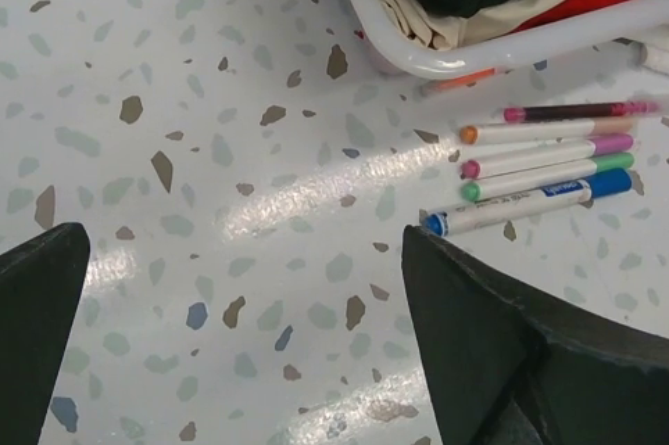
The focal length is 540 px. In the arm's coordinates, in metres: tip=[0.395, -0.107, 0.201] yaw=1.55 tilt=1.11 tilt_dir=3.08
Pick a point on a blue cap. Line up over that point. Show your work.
Blue cap: at (614, 182)
Where the gripper would land: (233, 267)
Gap right in the picture: about 0.250 m
Gap up in the picture: about 0.054 m
Picture right, in the arm's axes = (cos(yaw), sin(yaw)) = (cos(1.55), sin(1.55)) = (0.021, 1.000)
Picture up, in the arm's axes = (-sin(yaw), cos(yaw)) = (-1.000, 0.021)
Move = gap right * picture right + gap up * picture up = 0.250 * (0.021, 1.000) + 0.054 * (-1.000, 0.021) = (-0.049, 0.251) m
Goal = tip + move = (0.395, -0.107) + (-0.049, 0.251) = (0.346, 0.144) m
Distance to move = sqrt((-0.049)^2 + 0.251^2) = 0.256 m
Lined up before the move (within 0.02 m)? 0.256 >= 0.02, so no
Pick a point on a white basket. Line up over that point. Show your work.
White basket: at (518, 50)
Where the gripper would land: (233, 267)
Gap right in the picture: about 0.138 m
Gap up in the picture: about 0.100 m
Picture right, in the arm's axes = (cos(yaw), sin(yaw)) = (cos(1.55), sin(1.55)) = (0.021, 1.000)
Picture up, in the arm's axes = (-sin(yaw), cos(yaw)) = (-1.000, 0.021)
Move = gap right * picture right + gap up * picture up = 0.138 * (0.021, 1.000) + 0.100 * (-1.000, 0.021) = (-0.097, 0.140) m
Goal = tip + move = (0.395, -0.107) + (-0.097, 0.140) = (0.298, 0.033) m
Distance to move = sqrt((-0.097)^2 + 0.140^2) = 0.170 m
Lined up before the move (within 0.02 m)? 0.170 >= 0.02, so no
